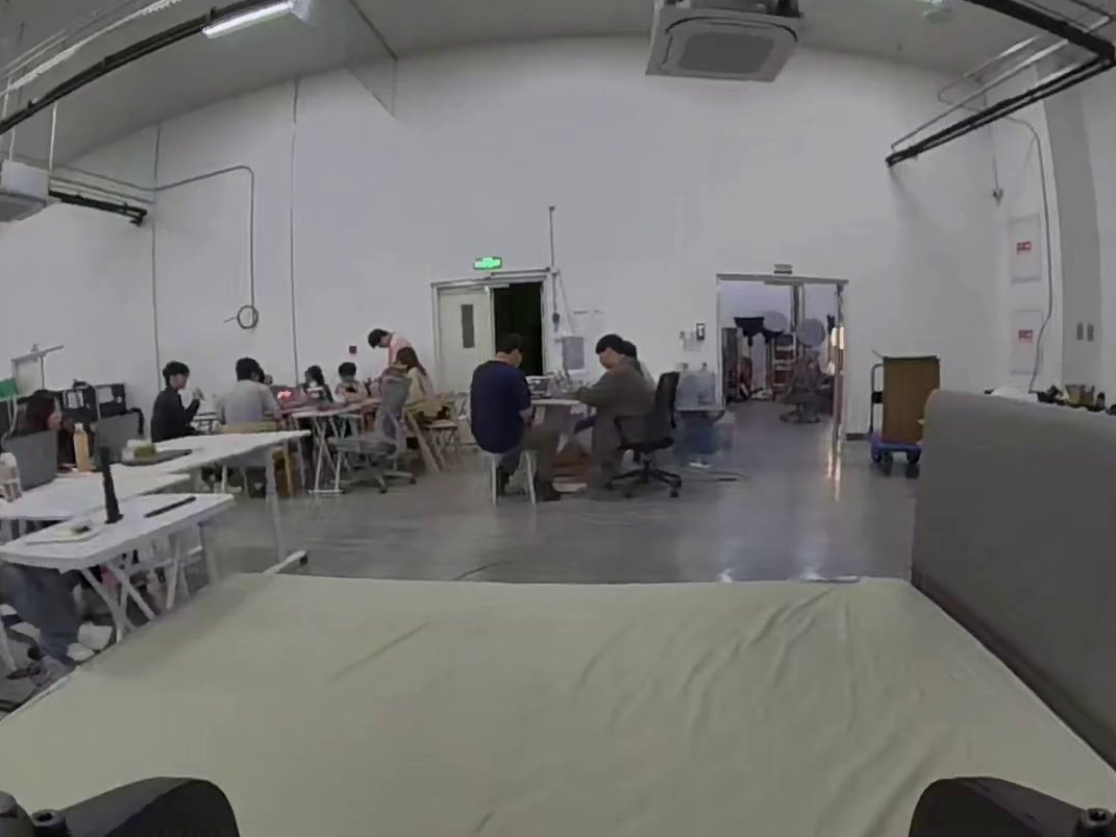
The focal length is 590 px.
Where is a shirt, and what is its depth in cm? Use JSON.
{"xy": [501, 397], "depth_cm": 414.9}
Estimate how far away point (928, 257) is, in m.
6.340
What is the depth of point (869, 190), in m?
6.218
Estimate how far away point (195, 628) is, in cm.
125.1
